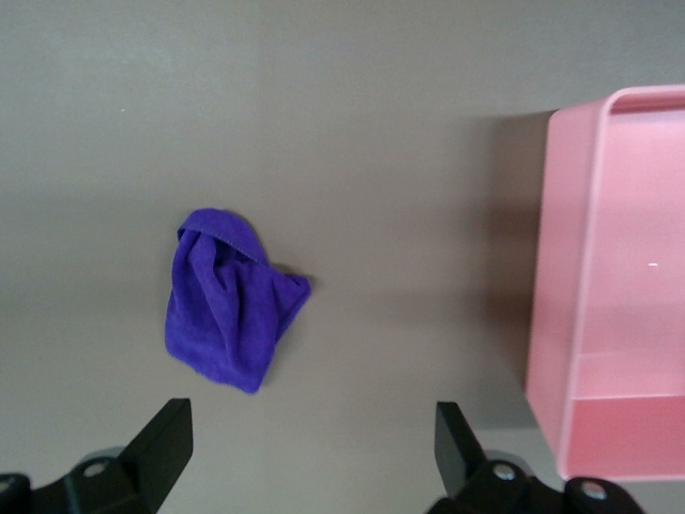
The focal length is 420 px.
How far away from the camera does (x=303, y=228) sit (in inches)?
15.72

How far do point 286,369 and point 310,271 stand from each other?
0.383 ft

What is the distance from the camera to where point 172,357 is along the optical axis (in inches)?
17.49

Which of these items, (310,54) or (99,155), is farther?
(99,155)

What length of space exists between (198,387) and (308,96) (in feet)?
1.071

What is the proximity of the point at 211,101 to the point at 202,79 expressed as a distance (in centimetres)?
1.9

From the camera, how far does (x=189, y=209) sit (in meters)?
0.396

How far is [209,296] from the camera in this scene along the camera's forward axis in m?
0.367

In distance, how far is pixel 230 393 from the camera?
458 millimetres

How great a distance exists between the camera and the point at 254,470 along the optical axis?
0.490 metres

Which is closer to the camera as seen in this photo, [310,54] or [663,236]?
[310,54]

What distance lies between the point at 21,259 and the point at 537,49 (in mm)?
525

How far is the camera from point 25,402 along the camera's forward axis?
1.532 feet

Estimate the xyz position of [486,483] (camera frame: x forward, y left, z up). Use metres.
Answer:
(0.100, -0.034, -0.054)

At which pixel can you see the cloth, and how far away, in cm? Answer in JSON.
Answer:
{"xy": [230, 305], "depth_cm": 36.5}

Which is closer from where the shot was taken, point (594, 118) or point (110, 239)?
point (594, 118)

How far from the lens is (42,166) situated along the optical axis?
38.6 cm

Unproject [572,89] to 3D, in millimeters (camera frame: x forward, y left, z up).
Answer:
(356, -197, 147)
